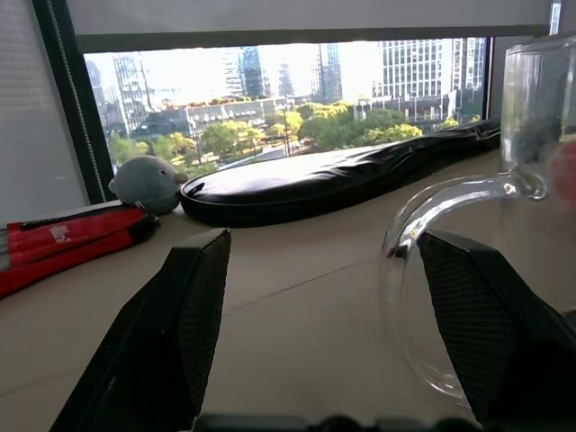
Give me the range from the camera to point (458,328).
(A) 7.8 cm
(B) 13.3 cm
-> (A)
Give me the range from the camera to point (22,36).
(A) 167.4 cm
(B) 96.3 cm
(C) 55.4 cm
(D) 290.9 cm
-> (C)
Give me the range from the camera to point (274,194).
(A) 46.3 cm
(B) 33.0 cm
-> (B)
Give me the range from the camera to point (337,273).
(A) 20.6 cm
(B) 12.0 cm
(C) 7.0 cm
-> (A)
